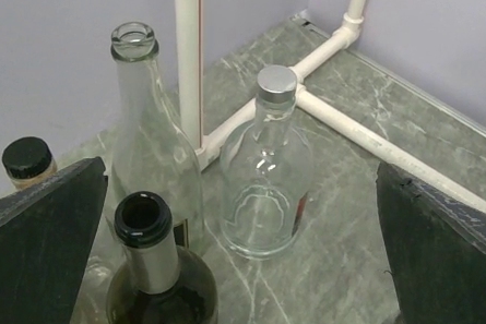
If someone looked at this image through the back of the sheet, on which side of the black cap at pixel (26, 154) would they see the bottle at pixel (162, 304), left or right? left
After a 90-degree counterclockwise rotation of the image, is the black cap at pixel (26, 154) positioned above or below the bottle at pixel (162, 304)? below
